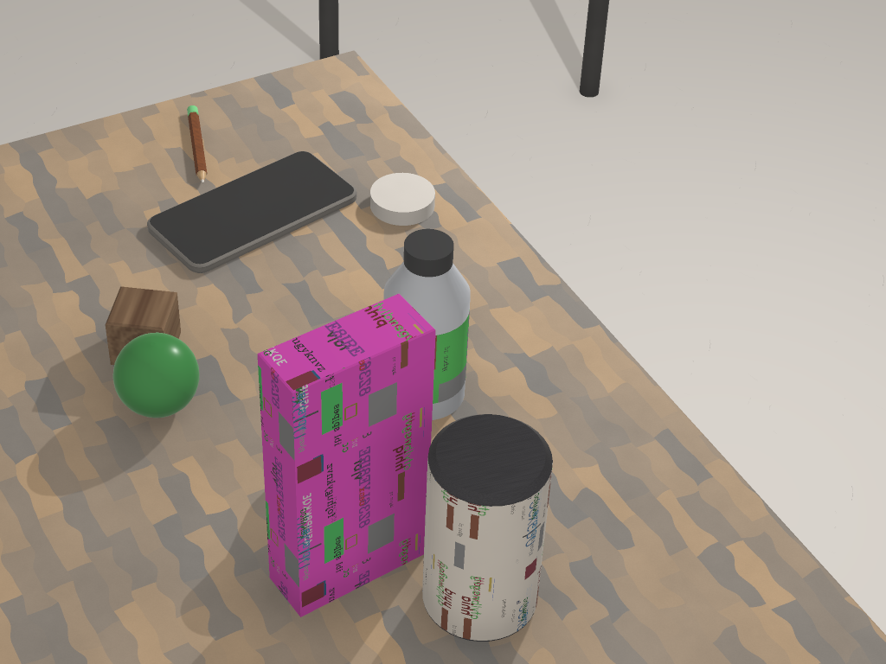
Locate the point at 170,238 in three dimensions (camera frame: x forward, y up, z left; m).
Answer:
(1.189, 0.066, 0.192)

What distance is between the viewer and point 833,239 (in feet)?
7.19

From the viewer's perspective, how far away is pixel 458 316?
102.5cm

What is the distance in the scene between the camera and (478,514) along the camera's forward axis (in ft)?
2.86

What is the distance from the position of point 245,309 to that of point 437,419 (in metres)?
0.17

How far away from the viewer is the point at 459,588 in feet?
3.00

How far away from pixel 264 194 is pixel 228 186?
0.03 metres

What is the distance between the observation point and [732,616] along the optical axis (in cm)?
96.7

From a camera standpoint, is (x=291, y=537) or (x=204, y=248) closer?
(x=291, y=537)

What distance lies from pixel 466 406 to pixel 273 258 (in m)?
0.20

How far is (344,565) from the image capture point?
37.40 inches

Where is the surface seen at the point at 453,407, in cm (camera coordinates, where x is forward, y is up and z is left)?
(107.9, -4.8, -0.7)

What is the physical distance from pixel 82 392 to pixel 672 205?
1.28 meters

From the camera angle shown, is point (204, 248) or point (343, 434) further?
point (204, 248)

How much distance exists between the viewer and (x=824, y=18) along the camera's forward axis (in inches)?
102.09

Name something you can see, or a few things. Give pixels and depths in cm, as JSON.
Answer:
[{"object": "ball", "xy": [156, 375], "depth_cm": 103.3}, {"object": "can", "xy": [484, 526], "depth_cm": 87.7}]

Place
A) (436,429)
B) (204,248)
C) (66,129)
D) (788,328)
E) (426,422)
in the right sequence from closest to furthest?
(426,422) < (436,429) < (204,248) < (66,129) < (788,328)

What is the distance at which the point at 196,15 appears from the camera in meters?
2.54
